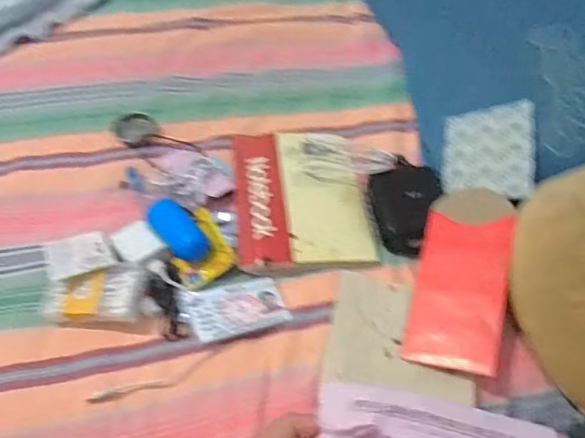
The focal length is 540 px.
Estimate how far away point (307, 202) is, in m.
0.588
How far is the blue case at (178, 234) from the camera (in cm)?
52.7
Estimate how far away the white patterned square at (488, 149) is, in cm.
59.9
